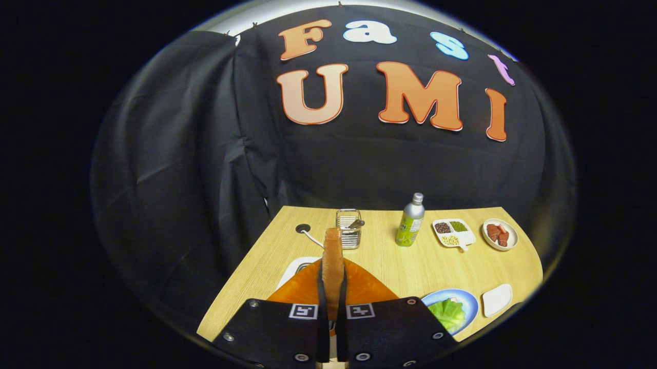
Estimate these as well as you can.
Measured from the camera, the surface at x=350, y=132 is 618 mm away.
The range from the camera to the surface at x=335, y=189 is 776 mm.
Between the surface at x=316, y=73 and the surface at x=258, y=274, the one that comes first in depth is the surface at x=258, y=274.
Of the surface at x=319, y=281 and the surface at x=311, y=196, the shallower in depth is the surface at x=319, y=281.
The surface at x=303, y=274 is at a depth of 107 mm.
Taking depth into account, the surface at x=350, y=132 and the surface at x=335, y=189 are 301 mm apart.
